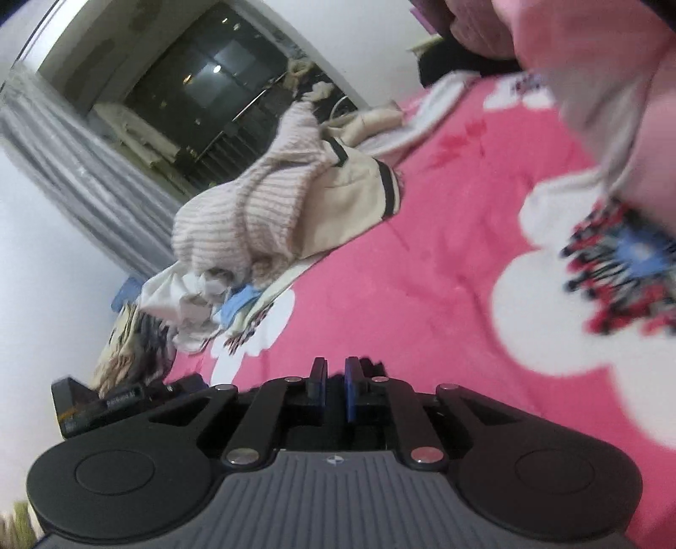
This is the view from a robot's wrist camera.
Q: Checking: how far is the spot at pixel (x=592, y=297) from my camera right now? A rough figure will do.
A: 14 cm
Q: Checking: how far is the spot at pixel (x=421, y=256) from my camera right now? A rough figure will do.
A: 27 cm
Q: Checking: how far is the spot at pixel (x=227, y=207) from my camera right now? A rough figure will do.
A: 43 cm
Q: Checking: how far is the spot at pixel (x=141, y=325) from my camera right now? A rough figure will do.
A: 65 cm
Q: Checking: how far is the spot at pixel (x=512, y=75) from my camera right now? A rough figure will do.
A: 37 cm
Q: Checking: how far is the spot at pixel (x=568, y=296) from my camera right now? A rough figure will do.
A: 15 cm
